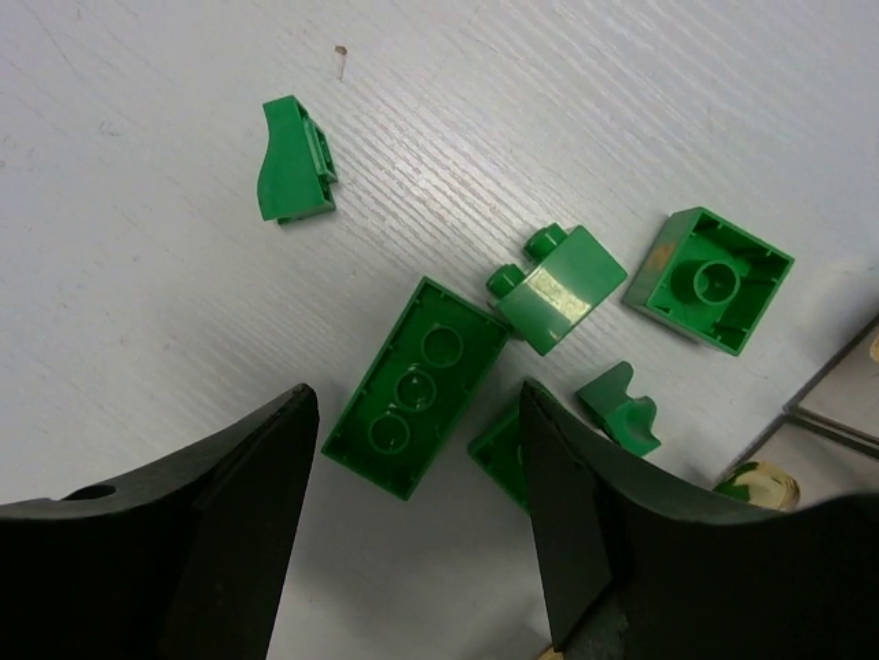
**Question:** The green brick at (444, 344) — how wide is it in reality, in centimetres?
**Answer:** 3.1 cm.

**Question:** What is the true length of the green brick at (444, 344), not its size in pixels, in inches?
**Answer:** 2.4 in.

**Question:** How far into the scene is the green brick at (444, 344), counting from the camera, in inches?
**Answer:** 6.4 in.

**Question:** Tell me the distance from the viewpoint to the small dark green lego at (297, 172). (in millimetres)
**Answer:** 154 mm.

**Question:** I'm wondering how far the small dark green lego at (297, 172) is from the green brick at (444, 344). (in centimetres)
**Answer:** 6.5 cm.

